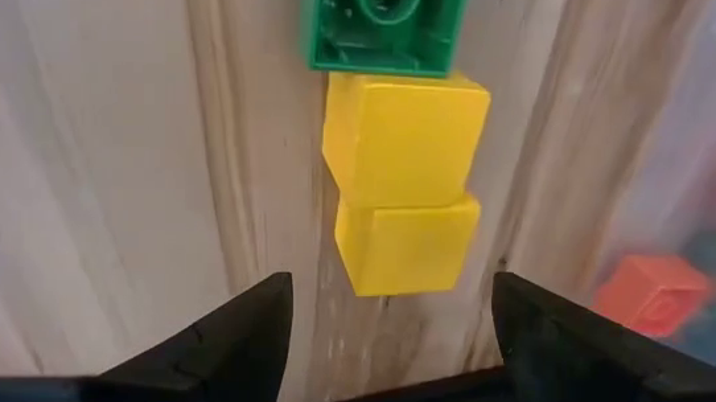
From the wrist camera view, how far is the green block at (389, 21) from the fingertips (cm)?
6.3
